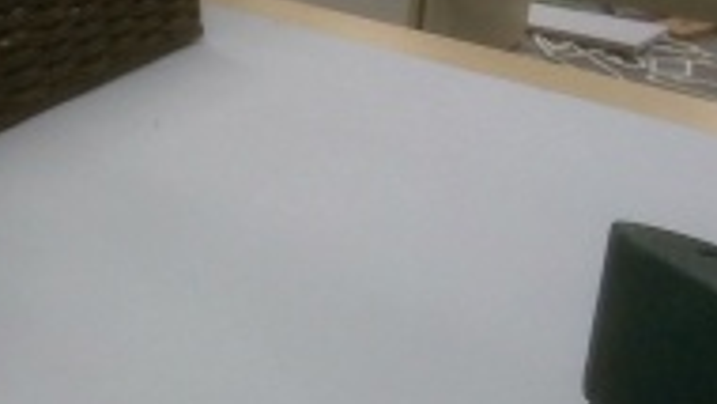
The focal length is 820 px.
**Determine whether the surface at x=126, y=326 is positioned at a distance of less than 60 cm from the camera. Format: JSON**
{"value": true}

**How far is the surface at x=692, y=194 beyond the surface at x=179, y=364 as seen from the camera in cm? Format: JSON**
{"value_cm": 12.5}

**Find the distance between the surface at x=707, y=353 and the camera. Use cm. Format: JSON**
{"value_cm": 9.0}

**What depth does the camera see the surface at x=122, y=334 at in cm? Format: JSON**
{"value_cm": 29.6}

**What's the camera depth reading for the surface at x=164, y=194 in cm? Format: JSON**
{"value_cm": 38.2}

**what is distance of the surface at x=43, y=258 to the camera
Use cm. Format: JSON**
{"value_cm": 33.2}

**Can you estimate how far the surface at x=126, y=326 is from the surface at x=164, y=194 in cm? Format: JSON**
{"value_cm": 9.7}

